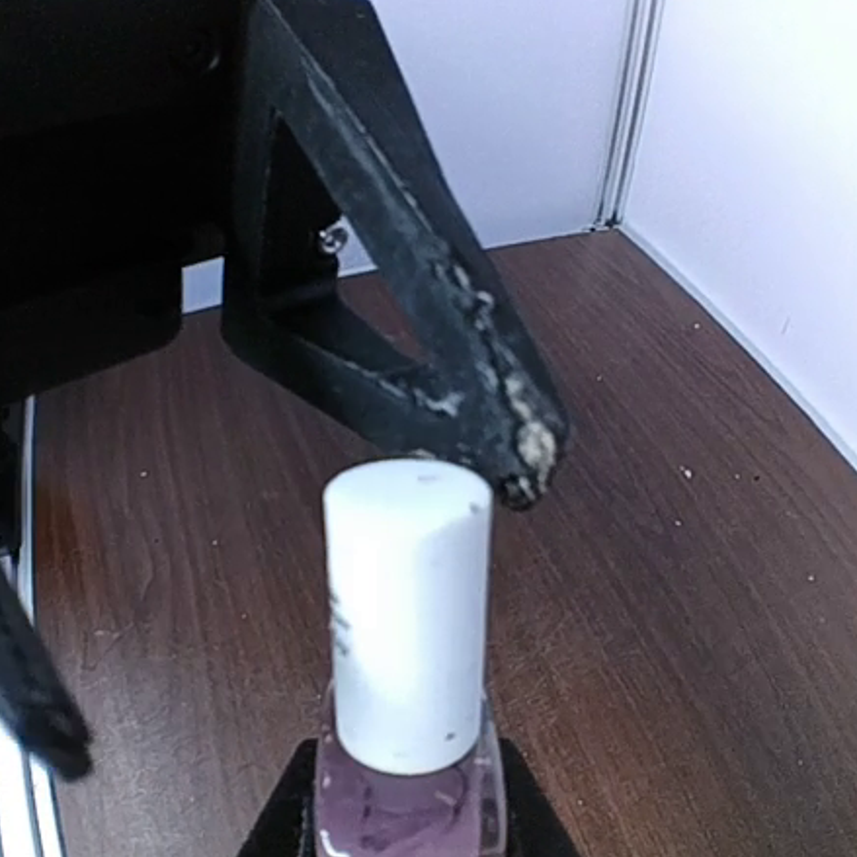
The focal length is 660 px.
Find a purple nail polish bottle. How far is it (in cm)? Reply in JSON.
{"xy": [408, 764], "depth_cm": 6.3}
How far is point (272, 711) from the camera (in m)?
0.387
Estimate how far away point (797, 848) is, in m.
0.307
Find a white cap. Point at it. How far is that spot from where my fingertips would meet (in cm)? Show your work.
Where the fingertips would meet: at (404, 774), depth ≈ 9.2 cm
White cap: at (408, 522), depth ≈ 5.5 cm
Ahead = object depth - fingertip depth = 5.5 - 9.2 = -3.7 cm
Right of the fingertips ≈ 0.0 cm
Down from the fingertips ≈ -4.6 cm
Straight-line distance = sqrt(ahead^2 + right^2 + down^2) = sqrt((-3.7)^2 + 0.0^2 + (-4.6)^2) = 5.9 cm
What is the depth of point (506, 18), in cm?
61.2
